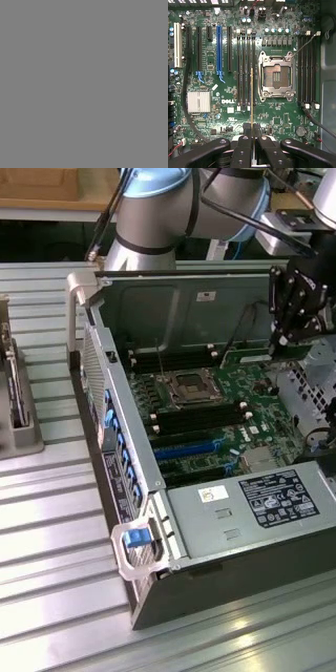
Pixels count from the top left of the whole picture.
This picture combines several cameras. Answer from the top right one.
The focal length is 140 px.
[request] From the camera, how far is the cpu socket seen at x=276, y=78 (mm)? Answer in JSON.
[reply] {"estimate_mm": 287}
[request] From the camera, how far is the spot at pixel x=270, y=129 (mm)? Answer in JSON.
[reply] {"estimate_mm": 282}
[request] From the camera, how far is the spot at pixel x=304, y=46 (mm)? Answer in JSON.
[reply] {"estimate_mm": 289}
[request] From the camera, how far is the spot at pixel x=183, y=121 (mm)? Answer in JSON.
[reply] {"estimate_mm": 279}
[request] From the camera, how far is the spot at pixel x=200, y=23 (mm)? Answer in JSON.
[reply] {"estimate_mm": 276}
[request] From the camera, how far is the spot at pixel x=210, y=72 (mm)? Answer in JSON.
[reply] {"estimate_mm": 280}
